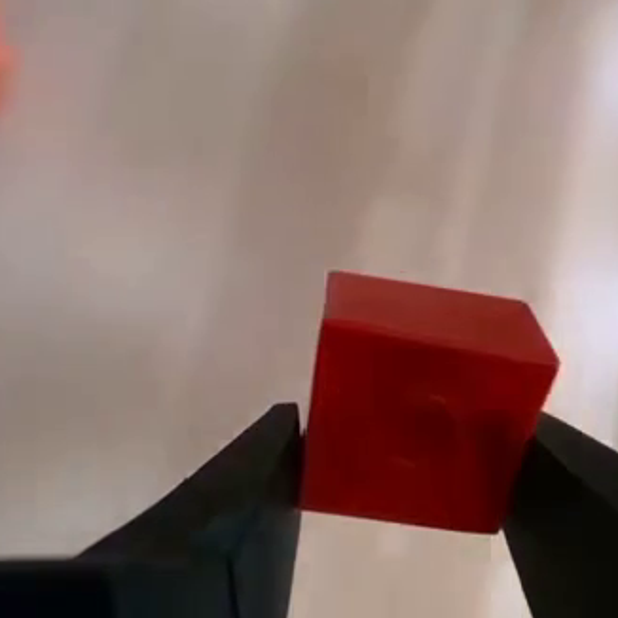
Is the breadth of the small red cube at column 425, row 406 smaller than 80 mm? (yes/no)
yes
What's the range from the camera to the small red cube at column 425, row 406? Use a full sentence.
In this image, the depth of the small red cube at column 425, row 406 is roughly 85 mm.
